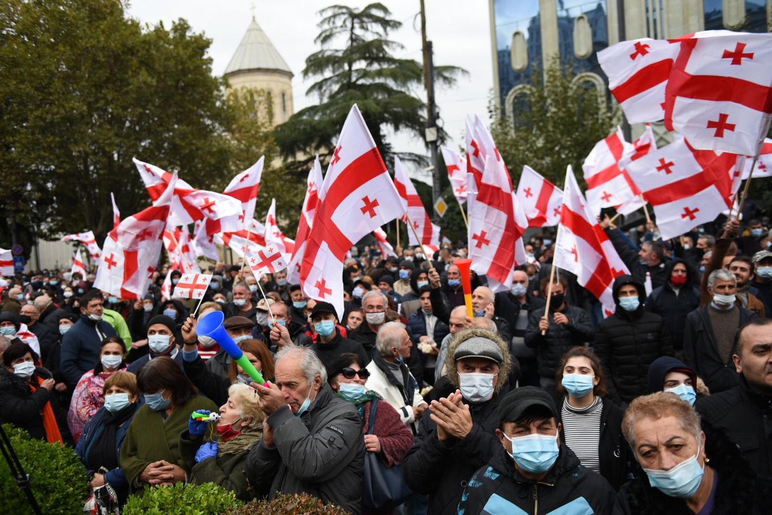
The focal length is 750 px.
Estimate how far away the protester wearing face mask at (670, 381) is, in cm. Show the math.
Edges: (647, 381), (696, 381)
Physical size ≈ 29.3 cm
Size in pixels = 696 - 647 = 49 px
Distance from the camera = focal length * physical size / size in pixels = 750 * 29.3 / 49 = 448.5 cm
